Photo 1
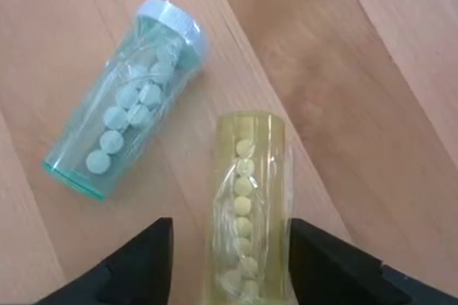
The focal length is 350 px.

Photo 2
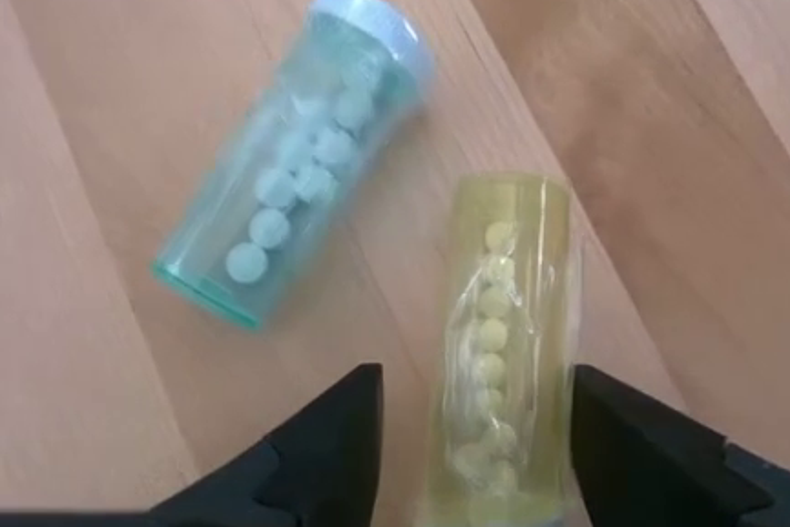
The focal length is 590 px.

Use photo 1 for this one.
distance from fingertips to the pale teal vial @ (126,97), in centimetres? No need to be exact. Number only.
5
